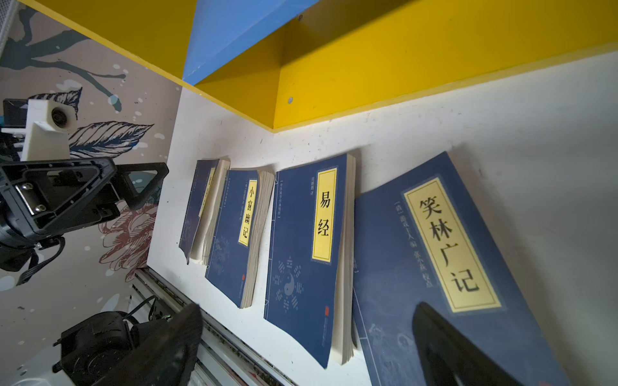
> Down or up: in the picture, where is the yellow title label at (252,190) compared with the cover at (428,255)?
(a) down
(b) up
(b)
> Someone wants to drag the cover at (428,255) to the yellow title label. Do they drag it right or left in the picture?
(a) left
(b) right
(a)
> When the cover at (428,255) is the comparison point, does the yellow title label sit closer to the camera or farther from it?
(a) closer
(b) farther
(b)
